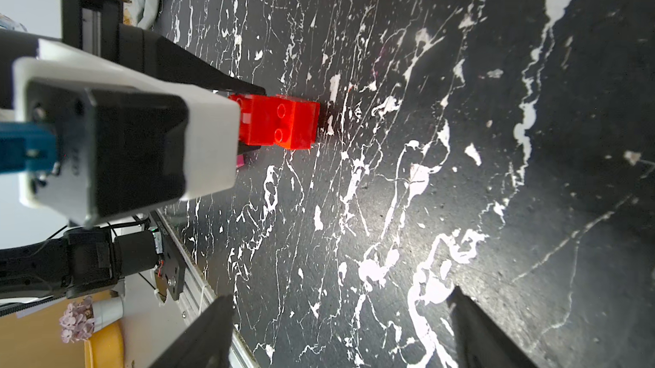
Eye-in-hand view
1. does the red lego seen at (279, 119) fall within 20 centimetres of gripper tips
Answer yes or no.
yes
